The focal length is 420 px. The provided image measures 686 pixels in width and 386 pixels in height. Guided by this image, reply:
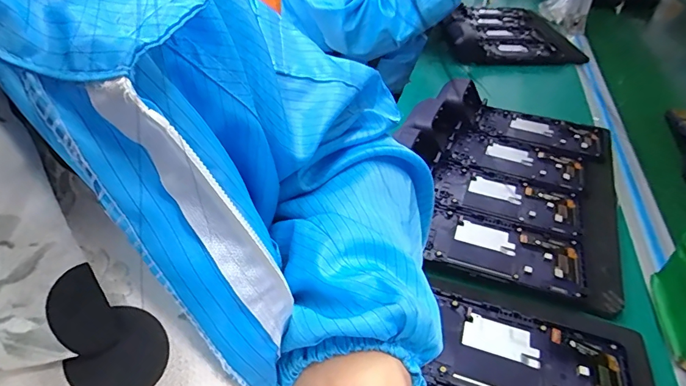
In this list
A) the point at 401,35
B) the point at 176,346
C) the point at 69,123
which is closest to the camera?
the point at 69,123

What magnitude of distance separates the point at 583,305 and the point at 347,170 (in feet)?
0.806

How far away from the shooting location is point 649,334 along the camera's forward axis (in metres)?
0.340

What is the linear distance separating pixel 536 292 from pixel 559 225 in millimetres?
95

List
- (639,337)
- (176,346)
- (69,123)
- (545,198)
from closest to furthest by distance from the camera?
(69,123)
(176,346)
(639,337)
(545,198)

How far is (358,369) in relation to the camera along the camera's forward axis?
0.181m

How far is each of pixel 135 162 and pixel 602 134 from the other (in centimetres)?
62.8

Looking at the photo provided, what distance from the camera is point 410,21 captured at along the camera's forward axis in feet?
2.458

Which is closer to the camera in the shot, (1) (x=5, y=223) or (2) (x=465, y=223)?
(1) (x=5, y=223)

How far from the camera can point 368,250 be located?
0.224 meters

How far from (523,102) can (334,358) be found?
0.686m

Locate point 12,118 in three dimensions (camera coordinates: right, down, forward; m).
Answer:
(-0.108, -0.024, 0.136)

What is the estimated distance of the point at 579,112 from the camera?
67.4 centimetres

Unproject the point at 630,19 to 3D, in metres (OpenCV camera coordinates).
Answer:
(0.817, -0.492, 1.186)

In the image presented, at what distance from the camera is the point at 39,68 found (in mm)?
124

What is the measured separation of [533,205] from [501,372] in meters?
0.209

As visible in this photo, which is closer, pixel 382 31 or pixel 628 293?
pixel 628 293

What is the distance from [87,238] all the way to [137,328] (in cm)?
3.7

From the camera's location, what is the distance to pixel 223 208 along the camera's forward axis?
137 mm

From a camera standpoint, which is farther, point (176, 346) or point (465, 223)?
point (465, 223)

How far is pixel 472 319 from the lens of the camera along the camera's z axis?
343 millimetres

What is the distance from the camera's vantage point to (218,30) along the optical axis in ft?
0.616

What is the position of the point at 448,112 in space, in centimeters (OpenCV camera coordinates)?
(14.3, -11.0, 56.5)
